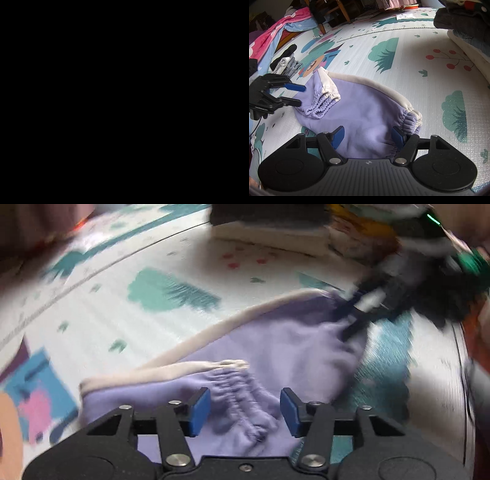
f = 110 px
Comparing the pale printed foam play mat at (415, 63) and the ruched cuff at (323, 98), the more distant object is the pale printed foam play mat.
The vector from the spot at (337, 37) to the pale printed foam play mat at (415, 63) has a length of 64.1 cm.
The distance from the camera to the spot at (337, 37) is 67.1 cm.
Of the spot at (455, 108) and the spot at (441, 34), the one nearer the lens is the spot at (455, 108).
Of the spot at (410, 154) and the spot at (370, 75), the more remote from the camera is the spot at (370, 75).
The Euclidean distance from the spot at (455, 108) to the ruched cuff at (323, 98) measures 24.9 cm.
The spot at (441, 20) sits 18.7 cm from the camera.
